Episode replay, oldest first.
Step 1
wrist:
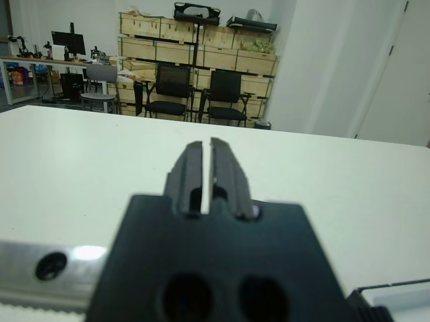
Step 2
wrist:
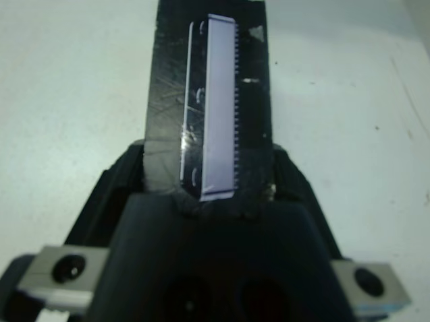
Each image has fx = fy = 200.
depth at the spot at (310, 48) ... 0.17 m
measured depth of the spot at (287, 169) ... 0.09 m
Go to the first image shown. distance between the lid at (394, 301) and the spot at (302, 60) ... 3.00 m
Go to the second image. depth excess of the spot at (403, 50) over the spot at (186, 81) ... 0.11 m
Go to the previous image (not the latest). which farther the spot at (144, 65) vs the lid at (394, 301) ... the spot at (144, 65)
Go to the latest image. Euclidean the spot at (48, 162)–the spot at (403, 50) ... 0.31 m
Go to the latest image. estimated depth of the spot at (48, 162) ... 0.09 m
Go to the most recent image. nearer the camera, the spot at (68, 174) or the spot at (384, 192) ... the spot at (68, 174)
